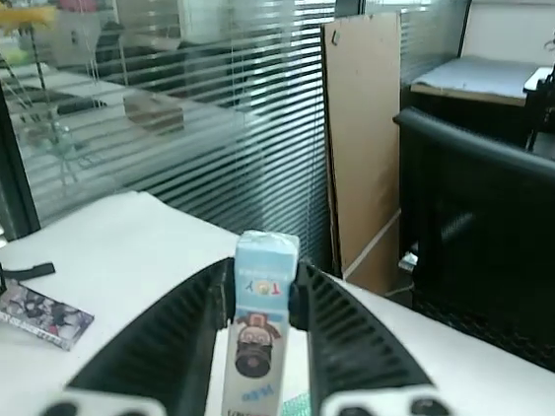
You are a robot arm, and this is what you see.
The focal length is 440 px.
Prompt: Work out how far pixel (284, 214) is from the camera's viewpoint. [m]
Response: Pixel (284, 214) sits about 1.112 meters away.

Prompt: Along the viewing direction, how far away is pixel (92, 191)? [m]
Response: Its depth is about 0.708 meters.

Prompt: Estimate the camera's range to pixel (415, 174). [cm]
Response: I'd say 55.3 centimeters.

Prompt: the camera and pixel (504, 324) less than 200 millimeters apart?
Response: no

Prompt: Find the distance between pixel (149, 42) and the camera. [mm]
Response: Approximately 707 millimeters.

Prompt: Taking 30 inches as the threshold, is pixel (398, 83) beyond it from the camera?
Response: yes

